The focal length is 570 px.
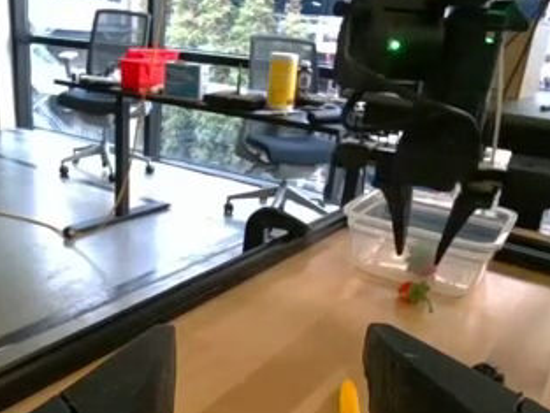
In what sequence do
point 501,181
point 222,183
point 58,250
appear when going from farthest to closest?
point 222,183, point 58,250, point 501,181

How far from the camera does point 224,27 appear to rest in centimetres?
377.4

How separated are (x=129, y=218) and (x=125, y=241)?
349mm

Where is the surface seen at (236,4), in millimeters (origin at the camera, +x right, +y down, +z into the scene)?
(-257, -1277, 3721)

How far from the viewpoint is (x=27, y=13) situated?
454.0 cm

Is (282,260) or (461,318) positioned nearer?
(461,318)

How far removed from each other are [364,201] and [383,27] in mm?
273

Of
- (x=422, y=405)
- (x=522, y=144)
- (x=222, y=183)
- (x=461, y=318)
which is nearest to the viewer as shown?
(x=422, y=405)

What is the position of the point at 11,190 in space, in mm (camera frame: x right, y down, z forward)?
(-1668, -103, 3471)

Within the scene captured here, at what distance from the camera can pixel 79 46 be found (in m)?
4.385

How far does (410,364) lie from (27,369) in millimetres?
354

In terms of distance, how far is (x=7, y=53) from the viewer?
4585 millimetres

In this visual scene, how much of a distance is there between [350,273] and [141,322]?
0.267 meters

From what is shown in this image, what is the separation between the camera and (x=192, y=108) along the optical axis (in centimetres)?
237.8

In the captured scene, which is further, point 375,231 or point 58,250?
point 58,250

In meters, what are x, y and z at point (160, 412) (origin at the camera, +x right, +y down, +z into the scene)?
(-0.018, 0.033, 0.087)

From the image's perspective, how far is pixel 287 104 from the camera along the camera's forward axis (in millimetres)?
2394

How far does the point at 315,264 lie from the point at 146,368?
0.580 meters

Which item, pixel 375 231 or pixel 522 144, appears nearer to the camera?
pixel 375 231

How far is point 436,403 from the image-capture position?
7.7cm

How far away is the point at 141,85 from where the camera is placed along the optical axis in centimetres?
251.8

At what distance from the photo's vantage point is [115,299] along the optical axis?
229.6 cm

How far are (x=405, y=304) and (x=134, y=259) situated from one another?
2.284 meters
